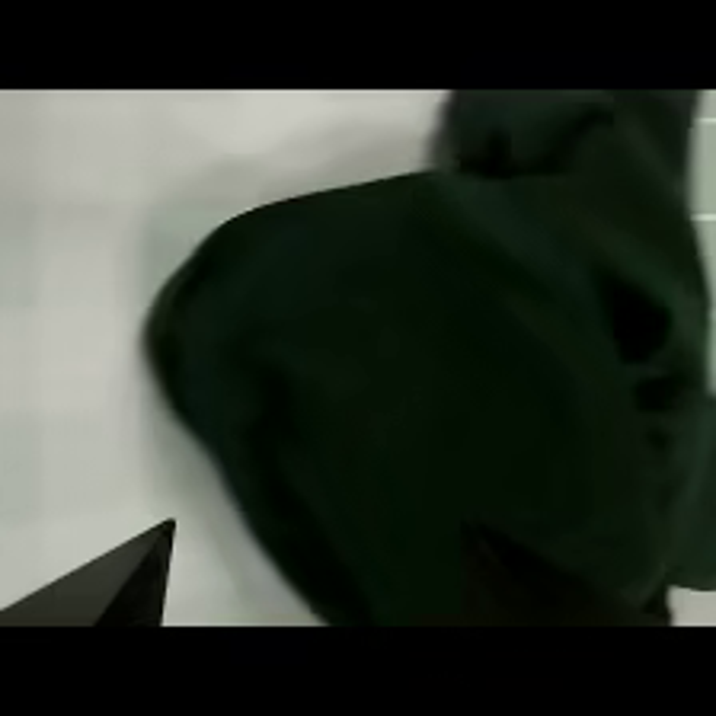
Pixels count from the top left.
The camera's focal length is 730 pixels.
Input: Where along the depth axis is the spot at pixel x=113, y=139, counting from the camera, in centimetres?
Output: 32.7 cm
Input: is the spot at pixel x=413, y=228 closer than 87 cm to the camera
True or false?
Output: true
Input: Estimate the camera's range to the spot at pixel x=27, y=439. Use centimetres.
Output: 30.7 cm
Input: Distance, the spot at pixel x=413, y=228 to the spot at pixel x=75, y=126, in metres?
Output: 0.160 m
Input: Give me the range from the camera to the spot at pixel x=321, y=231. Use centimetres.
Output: 34.5 cm
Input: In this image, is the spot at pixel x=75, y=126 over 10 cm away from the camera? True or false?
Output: true
